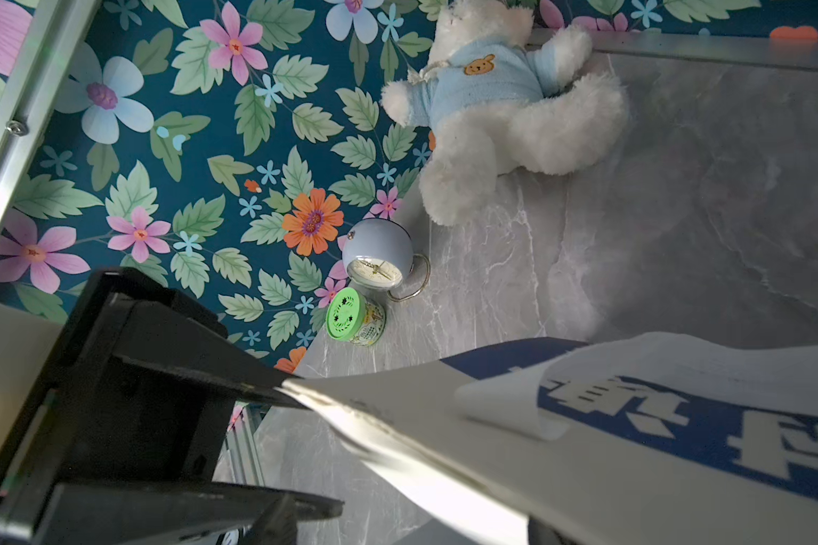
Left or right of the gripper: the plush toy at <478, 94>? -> right
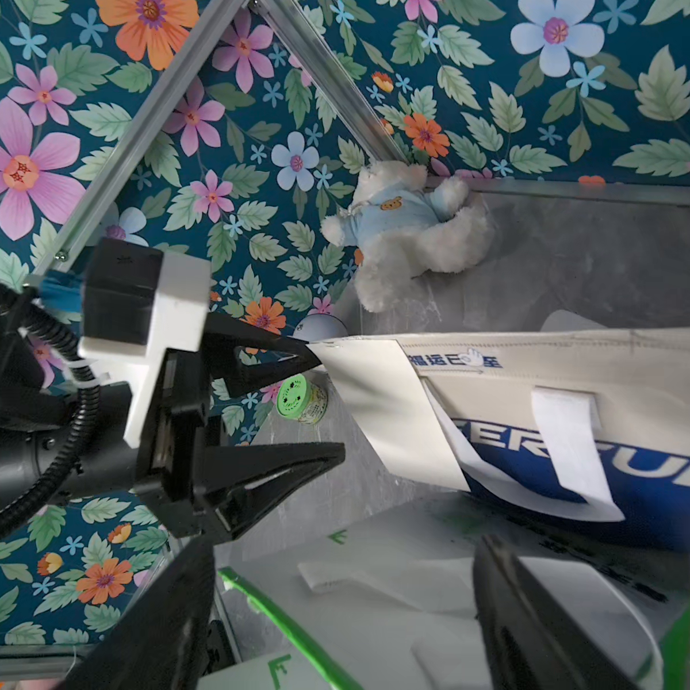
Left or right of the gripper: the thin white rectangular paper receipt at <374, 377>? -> right
